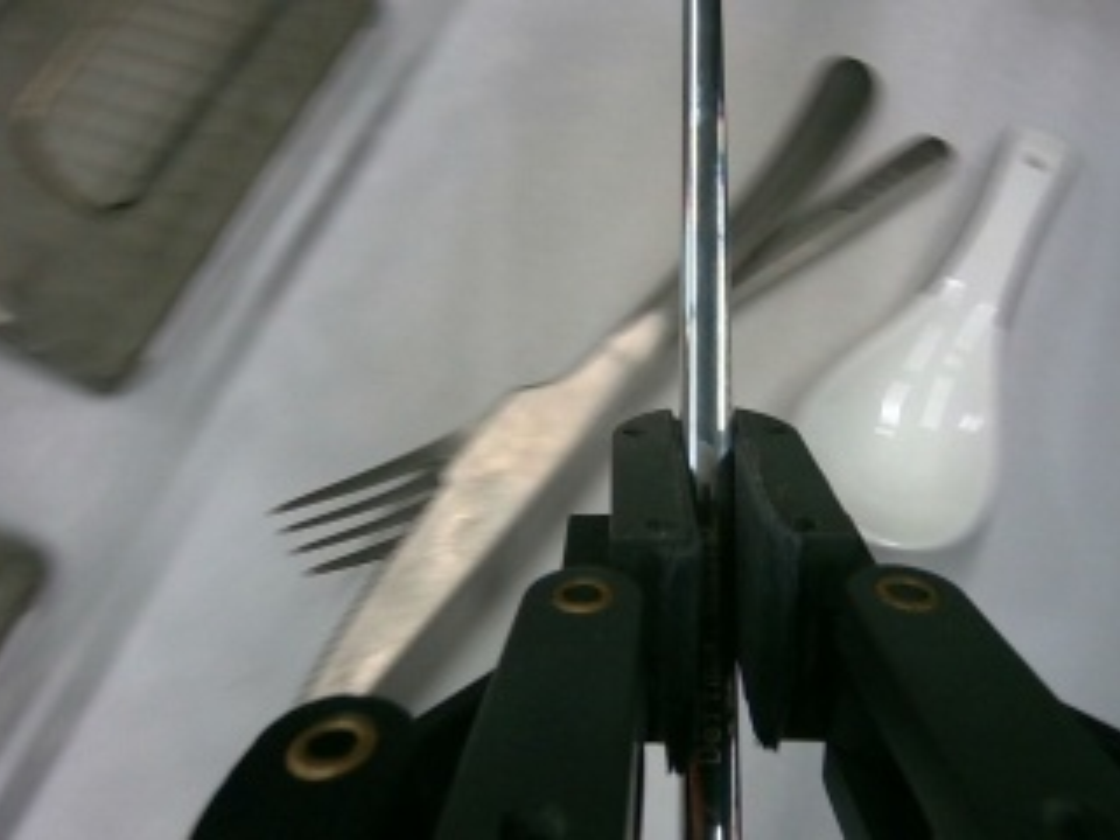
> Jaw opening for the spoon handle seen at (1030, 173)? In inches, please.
0.6 inches
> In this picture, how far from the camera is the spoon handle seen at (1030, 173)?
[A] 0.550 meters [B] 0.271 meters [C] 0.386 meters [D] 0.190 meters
D
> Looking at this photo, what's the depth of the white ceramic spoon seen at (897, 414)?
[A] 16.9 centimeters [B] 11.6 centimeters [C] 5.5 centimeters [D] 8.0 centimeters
A
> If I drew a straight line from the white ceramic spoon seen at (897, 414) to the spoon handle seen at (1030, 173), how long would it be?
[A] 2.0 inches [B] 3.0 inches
B
